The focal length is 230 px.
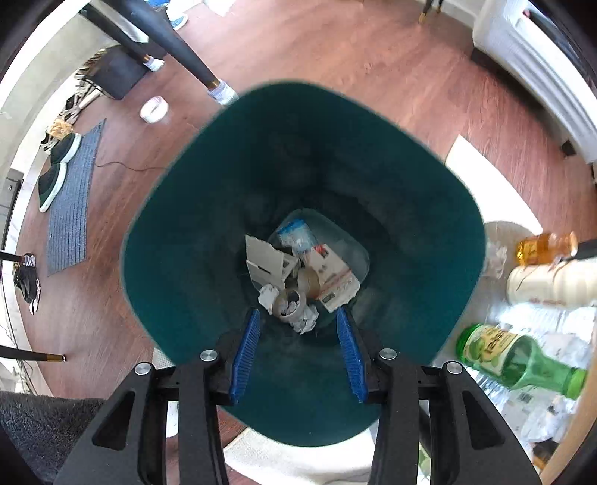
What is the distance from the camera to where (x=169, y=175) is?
0.471ft

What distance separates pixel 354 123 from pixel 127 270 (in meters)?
0.209

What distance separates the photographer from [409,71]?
44.4cm

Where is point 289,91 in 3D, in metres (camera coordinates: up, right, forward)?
(0.127, -0.007, 0.150)

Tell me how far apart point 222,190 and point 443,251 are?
213 millimetres

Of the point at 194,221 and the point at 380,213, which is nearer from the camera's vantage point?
the point at 194,221

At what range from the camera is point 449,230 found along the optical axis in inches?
6.04

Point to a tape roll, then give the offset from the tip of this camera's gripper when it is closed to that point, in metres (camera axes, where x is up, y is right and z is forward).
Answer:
(154, 109), offset (0.444, -0.413, 0.335)

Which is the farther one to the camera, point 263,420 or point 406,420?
point 263,420

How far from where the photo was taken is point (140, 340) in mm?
426

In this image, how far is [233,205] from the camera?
25.2 cm

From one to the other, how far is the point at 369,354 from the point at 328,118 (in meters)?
0.174

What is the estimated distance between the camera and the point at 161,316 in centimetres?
15.4

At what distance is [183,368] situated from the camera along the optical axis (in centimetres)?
6.5

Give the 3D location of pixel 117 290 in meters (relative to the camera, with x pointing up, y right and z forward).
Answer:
(-0.100, -0.464, 0.447)

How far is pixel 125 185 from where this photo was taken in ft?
1.572

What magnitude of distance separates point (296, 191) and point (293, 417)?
0.301m

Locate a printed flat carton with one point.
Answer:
(332, 278)

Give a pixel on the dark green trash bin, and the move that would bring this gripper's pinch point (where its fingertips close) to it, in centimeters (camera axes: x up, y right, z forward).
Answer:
(179,231), offset (5.5, -11.2, 6.5)

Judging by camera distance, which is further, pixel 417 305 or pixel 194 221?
pixel 194 221
